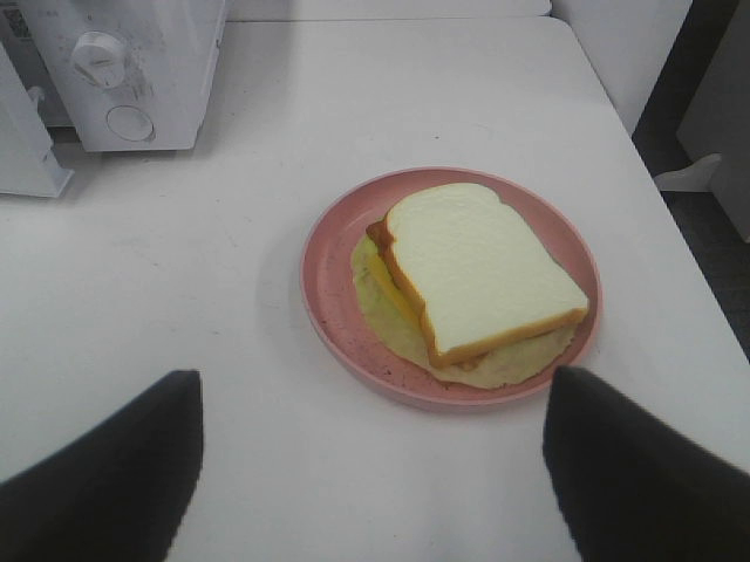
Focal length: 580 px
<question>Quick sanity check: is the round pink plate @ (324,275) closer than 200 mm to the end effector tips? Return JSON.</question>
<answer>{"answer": false}</answer>
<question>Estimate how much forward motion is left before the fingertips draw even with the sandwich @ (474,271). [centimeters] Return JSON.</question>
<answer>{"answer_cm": 25.3}</answer>
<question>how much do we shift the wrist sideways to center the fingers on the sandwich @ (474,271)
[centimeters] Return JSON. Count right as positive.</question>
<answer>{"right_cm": 7.0}</answer>
